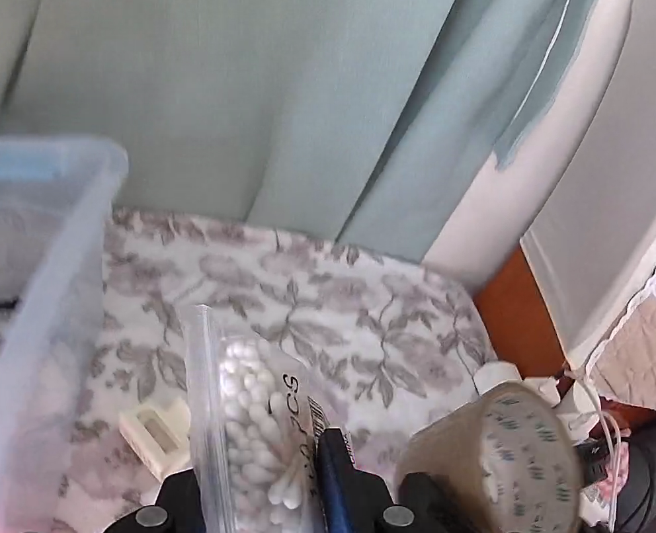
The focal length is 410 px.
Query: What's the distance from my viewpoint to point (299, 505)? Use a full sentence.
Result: The distance between the lens and point (299, 505) is 9 cm.
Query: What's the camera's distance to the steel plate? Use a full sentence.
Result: I can't tell, because I don't see any steel plate.
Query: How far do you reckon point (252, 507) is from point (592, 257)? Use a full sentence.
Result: The distance of point (252, 507) from point (592, 257) is about 41 cm.
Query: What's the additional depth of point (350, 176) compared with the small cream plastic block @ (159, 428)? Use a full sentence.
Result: The front-to-back separation from the small cream plastic block @ (159, 428) back to point (350, 176) is 17 cm.
